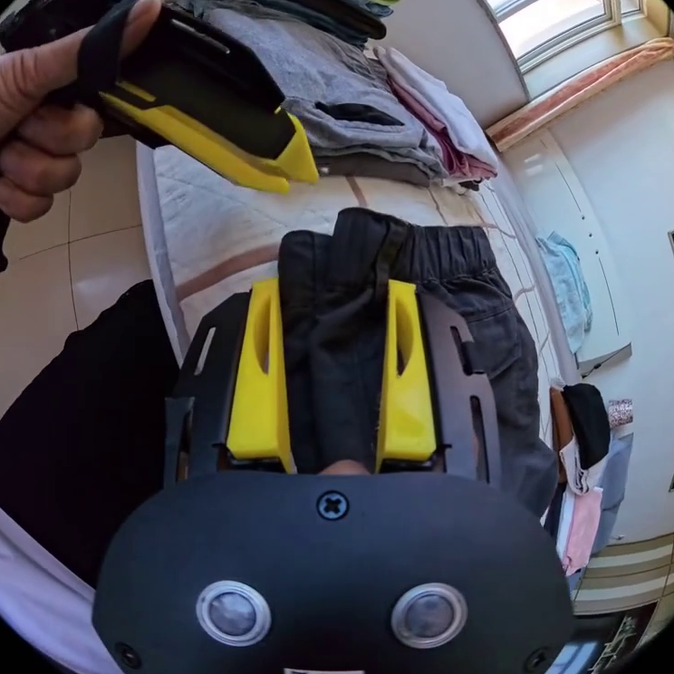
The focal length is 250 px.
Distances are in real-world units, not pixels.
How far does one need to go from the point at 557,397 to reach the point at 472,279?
68.1cm

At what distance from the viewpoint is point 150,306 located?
0.263 m

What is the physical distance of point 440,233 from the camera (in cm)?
22.3

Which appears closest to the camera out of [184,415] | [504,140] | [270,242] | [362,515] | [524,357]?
[362,515]

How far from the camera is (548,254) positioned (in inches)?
48.56

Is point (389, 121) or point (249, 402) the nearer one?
point (249, 402)

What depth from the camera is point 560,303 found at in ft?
4.074

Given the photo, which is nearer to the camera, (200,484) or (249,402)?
(200,484)

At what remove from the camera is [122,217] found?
58.6cm

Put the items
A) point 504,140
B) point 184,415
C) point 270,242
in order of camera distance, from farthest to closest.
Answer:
point 504,140, point 270,242, point 184,415

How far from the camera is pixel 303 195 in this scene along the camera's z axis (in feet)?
0.657

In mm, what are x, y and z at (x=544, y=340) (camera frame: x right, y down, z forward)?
(672, 24, 661)

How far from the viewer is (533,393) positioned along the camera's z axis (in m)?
0.281

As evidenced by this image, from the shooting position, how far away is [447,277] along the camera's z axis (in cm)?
22.2

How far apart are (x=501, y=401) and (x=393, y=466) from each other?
0.250 meters

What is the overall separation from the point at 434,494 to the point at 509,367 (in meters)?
0.261

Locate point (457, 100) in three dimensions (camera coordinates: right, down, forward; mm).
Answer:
(270, -519, 367)

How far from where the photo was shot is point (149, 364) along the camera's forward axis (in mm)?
226

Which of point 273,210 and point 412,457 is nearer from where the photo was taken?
point 412,457

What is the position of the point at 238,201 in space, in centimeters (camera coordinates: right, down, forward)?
(-8.4, -11.3, 18.6)

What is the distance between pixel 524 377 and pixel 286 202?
1.076 feet

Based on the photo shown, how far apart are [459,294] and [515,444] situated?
9.36 inches

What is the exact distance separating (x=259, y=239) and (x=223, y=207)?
0.157ft
